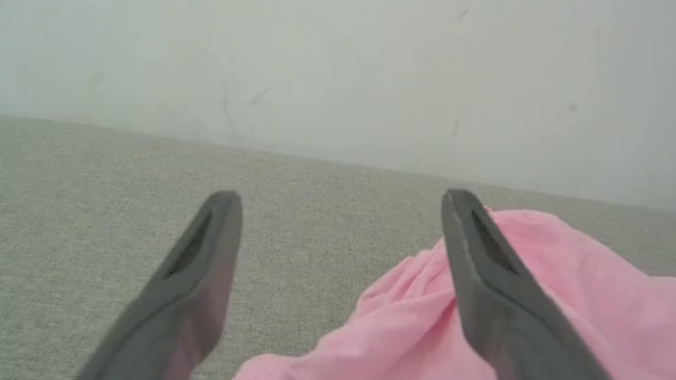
From the camera's viewpoint, the farther of pixel (4, 370) and pixel (546, 359) is pixel (4, 370).
The vector from pixel (197, 26) to pixel (128, 93) has a length of 112 mm.
The depth of pixel (365, 365) is 198 mm.
In camera coordinates, pixel (164, 85) has a depth of 559 mm.
